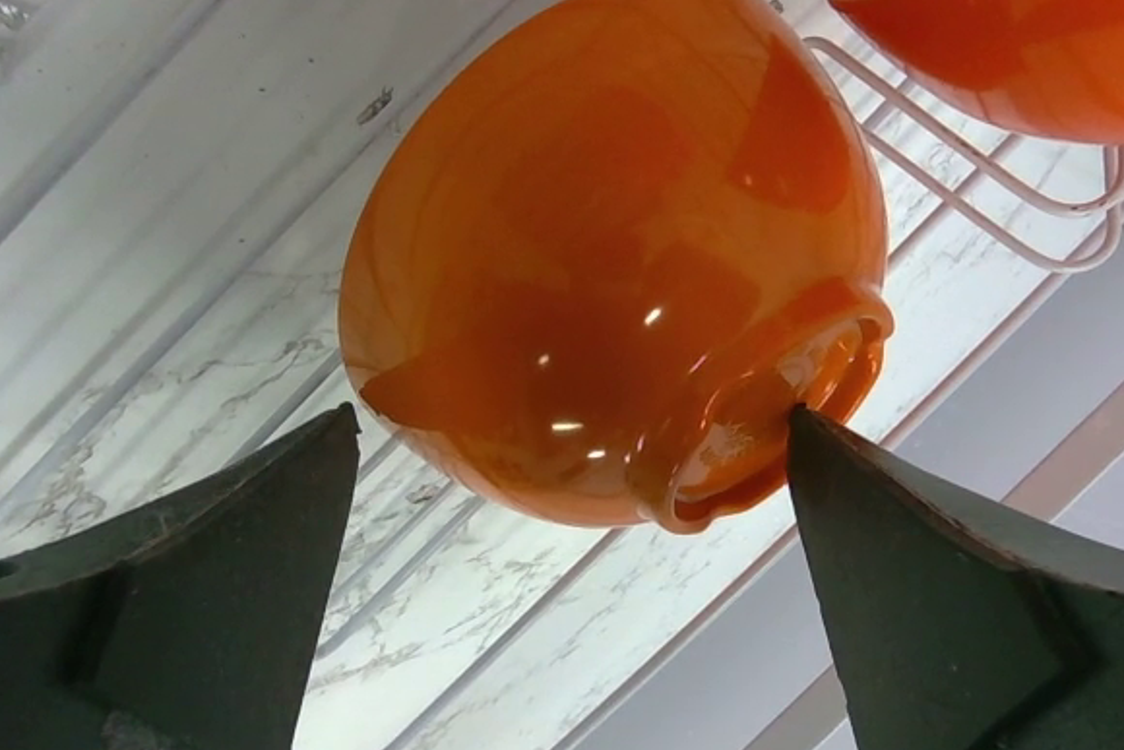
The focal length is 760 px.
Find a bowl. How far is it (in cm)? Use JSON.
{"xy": [617, 250], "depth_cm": 10.8}
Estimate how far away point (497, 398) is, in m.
0.11
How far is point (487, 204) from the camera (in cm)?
11.0
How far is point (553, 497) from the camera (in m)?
0.12
